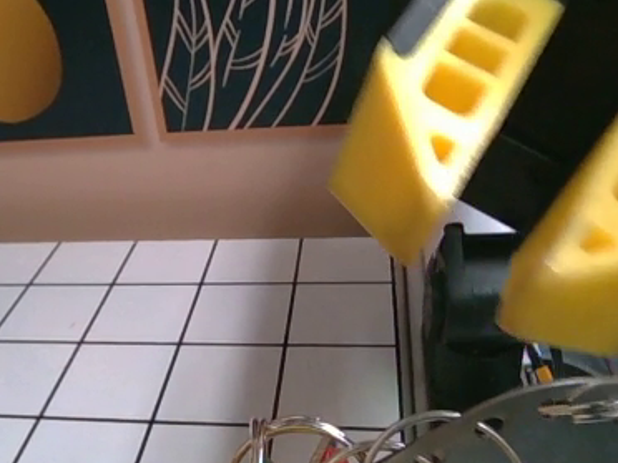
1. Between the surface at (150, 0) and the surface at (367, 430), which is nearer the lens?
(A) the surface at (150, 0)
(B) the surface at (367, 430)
B
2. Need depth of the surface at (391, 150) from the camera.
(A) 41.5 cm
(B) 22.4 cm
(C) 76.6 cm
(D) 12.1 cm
D
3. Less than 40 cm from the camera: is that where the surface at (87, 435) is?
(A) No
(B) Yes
A
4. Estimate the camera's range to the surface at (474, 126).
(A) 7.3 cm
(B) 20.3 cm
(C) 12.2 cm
C
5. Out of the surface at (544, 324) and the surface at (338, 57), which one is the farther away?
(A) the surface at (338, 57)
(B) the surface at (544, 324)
A
